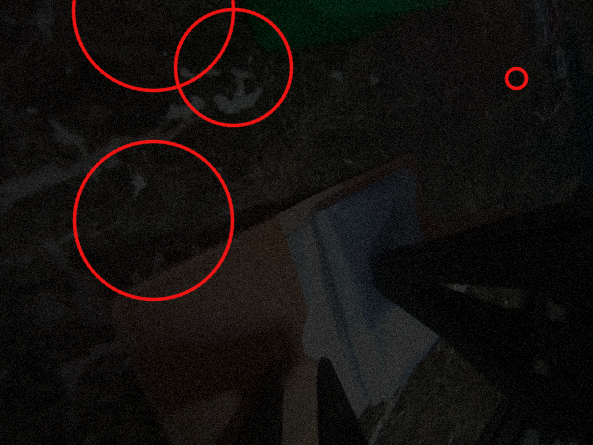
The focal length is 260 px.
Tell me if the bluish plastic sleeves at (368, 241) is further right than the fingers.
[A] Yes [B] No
[A]
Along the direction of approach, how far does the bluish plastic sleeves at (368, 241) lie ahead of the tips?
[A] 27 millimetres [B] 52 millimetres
[B]
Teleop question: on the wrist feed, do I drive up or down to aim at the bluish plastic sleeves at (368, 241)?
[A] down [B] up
[B]
